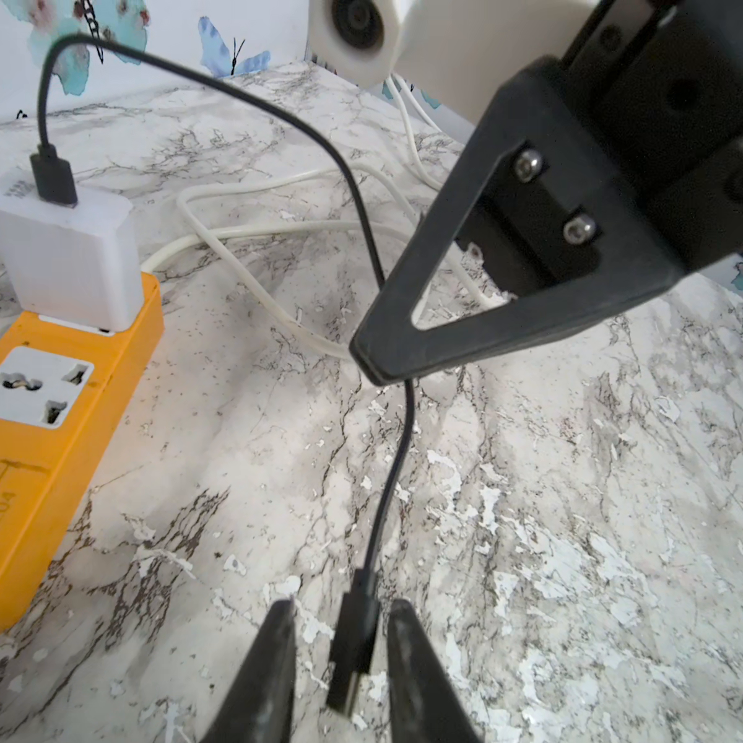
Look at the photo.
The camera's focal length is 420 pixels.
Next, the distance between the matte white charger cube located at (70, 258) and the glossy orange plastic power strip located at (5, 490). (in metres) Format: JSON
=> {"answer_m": 0.087}
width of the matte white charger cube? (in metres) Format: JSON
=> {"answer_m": 0.058}
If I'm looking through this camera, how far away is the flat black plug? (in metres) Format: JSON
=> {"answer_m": 0.090}
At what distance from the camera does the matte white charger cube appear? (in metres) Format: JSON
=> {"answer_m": 0.170}
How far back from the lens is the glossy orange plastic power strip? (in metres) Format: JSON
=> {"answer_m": 0.146}
